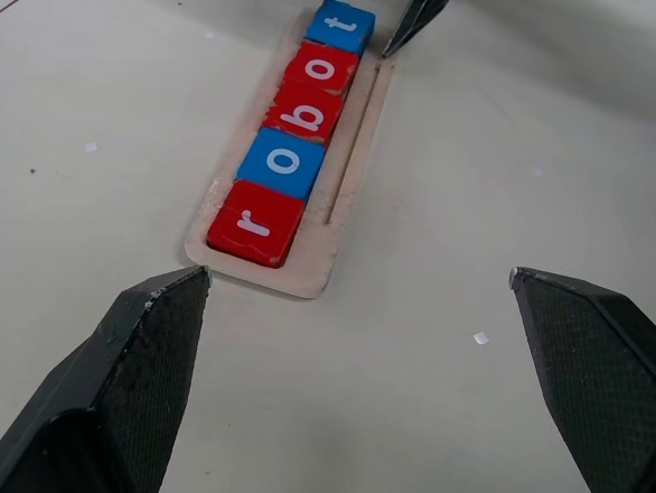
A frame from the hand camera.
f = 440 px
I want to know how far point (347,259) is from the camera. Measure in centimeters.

Around 18.4 centimeters.

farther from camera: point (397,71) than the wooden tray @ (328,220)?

yes

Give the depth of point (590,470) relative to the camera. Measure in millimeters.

Its depth is about 73 millimeters.

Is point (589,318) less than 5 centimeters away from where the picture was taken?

no

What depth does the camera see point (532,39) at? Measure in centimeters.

Around 26.5 centimeters.

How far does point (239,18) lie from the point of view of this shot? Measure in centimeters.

Around 24.4 centimeters.

